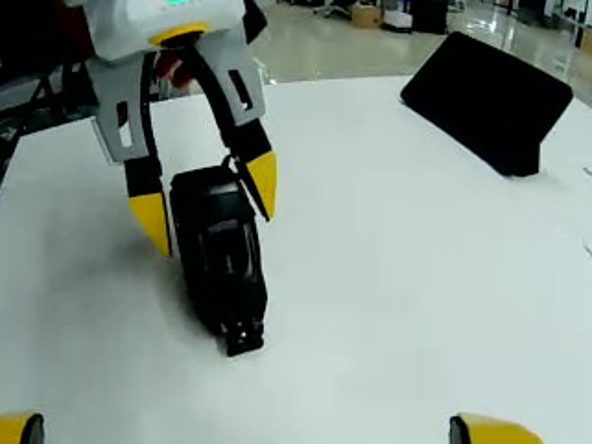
With point (x=485, y=354) set to zero depth, point (x=329, y=231) sits at 8.6 cm.
The distance from the camera to point (x=109, y=19) is 14.2 cm.
The distance from point (x=347, y=188) to point (x=329, y=231) is 6.8 cm.
Between point (x=281, y=28) and point (x=436, y=408), the lens is nearest to point (x=436, y=408).
Relative to the camera, point (x=43, y=218) sits at a depth of 31.6 cm.
A string stretched from point (x=485, y=354) to point (x=281, y=28) would measure 427.1 cm.
In this image, the depth of point (x=347, y=188) is roughly 37.6 cm.
